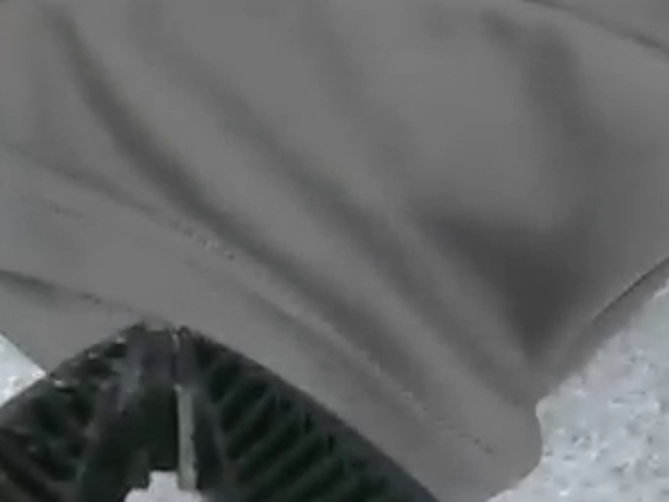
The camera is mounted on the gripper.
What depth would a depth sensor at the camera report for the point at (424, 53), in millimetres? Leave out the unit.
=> 176
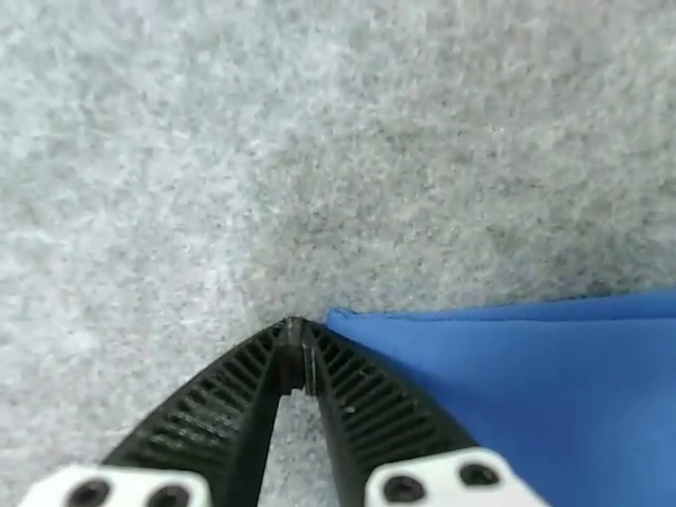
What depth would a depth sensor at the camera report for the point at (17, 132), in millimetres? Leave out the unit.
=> 101
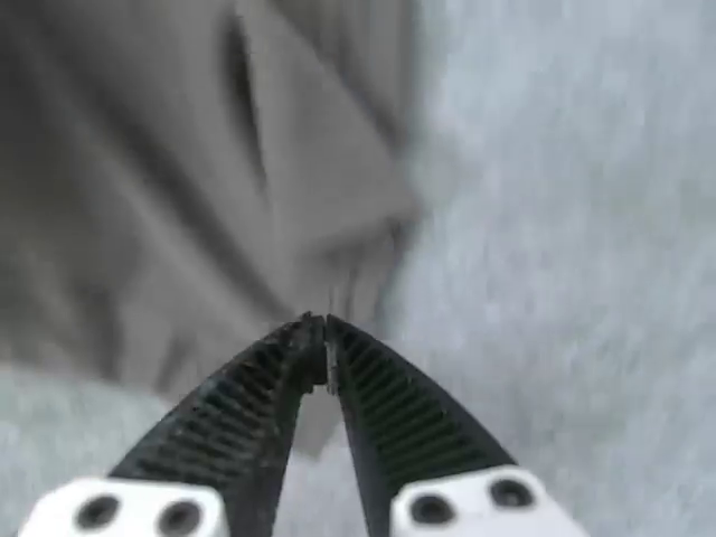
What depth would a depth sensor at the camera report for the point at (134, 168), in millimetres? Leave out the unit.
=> 175
